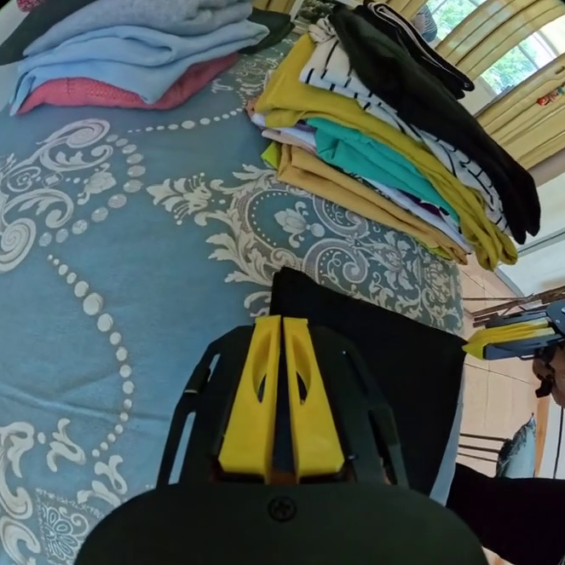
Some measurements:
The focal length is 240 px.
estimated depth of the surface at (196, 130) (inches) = 13.3
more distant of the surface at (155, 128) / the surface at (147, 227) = surface at (155, 128)
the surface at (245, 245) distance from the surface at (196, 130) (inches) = 8.8
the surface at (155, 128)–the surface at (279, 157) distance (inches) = 8.1
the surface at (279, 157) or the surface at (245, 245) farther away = surface at (279, 157)
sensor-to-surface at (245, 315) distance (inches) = 10.3
